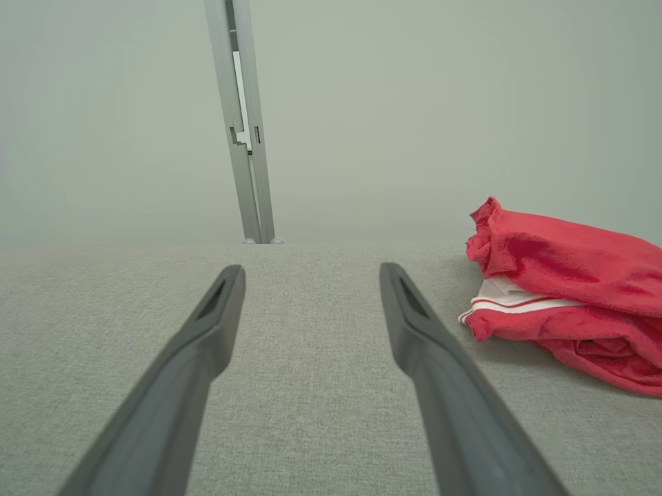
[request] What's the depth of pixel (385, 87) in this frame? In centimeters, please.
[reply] 66.6 cm
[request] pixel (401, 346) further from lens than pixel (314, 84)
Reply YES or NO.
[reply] NO
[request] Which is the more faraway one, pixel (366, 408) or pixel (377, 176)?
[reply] Pixel (377, 176)
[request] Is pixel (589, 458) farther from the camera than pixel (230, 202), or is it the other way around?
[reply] Pixel (230, 202)
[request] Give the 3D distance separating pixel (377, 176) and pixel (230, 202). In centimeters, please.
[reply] 34.3 cm
